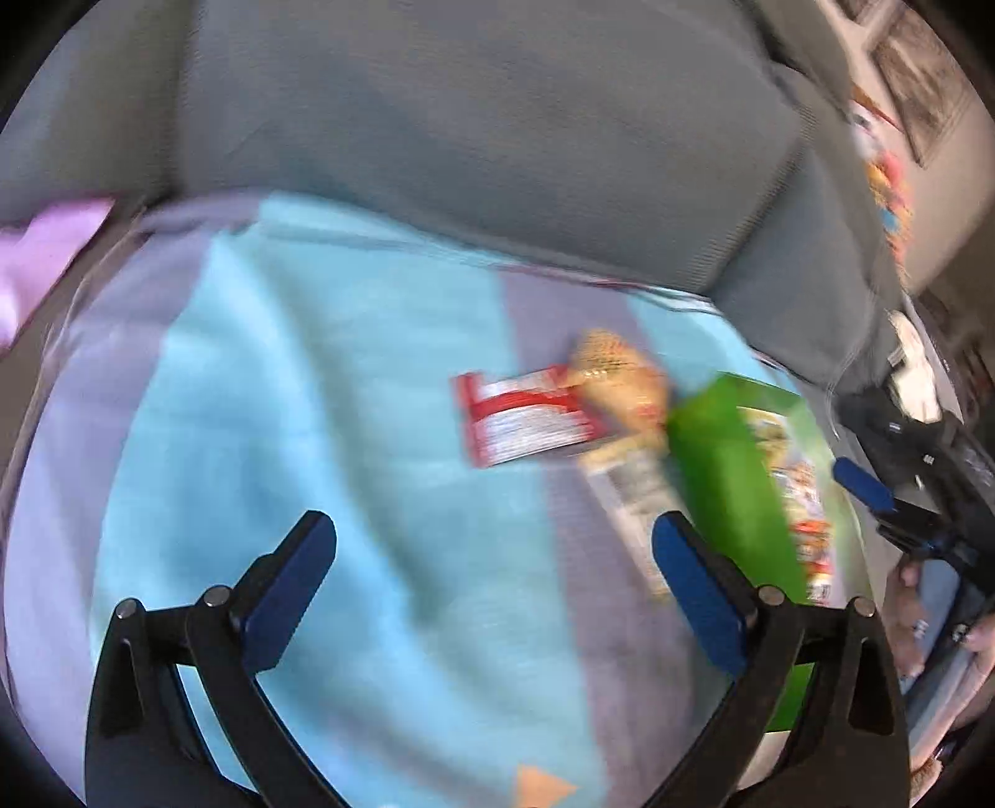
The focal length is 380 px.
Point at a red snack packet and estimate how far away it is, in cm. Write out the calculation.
Location: (516, 416)
Edges: (520, 377), (539, 452)
Apparent span = sqrt((539 - 520)**2 + (452 - 377)**2) = 77 px
Real span ~ 4.7 cm
Distance = focal length * real span / apparent span = 380 * 4.7 / 77 = 23.2 cm
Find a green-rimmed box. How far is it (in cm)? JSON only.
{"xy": [731, 492], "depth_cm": 22.0}
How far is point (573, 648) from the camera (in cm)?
16.3
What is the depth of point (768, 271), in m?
0.433
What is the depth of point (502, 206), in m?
0.298
